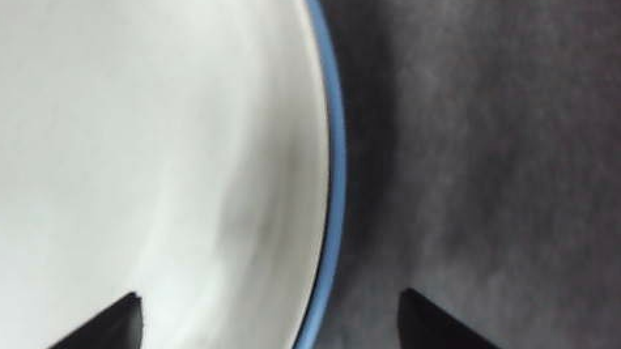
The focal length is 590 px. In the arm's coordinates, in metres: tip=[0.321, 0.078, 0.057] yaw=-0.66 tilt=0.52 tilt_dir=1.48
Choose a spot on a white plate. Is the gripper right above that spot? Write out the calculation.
White plate: pixel (84, 102)
Spot straight below the gripper: (284, 303)
Offset right in the picture ≈ -0.062 m
Offset up in the picture ≈ 0.051 m
Picture right, in the arm's axes = (cos(yaw), sin(yaw)) = (cos(-0.66), sin(-0.66)) = (0.790, -0.613)
Picture up, in the arm's axes = (-sin(yaw), cos(yaw)) = (0.613, 0.790)
Move = offset right × picture right + offset up × picture up = -0.062 × (0.790, -0.613) + 0.051 × (0.613, 0.790) = (-0.018, 0.078) m
Goal = tip + move = (0.321, 0.078) + (-0.018, 0.078) = (0.303, 0.156) m
Length of the move = √((-0.018)² + 0.078²) = 0.080 m
Lined up (within 0.02 m)? 0.080 ≥ 0.02, so no
